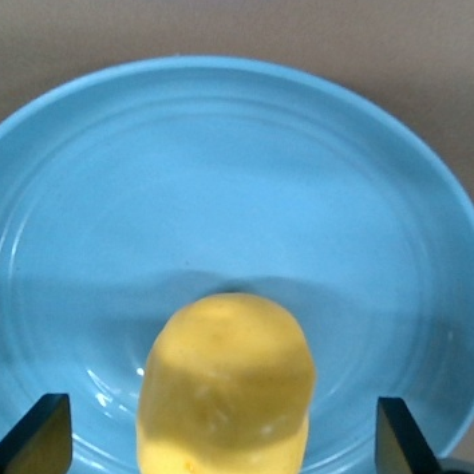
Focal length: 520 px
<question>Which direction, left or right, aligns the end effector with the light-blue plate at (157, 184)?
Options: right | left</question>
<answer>left</answer>
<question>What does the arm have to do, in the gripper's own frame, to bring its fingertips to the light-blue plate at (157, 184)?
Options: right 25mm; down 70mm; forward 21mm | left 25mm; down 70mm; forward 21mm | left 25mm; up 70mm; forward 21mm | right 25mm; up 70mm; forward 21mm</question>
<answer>left 25mm; up 70mm; forward 21mm</answer>
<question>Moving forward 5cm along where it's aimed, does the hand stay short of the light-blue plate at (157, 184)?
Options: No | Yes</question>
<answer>No</answer>
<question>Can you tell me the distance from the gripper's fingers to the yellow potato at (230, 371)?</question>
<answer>14mm</answer>
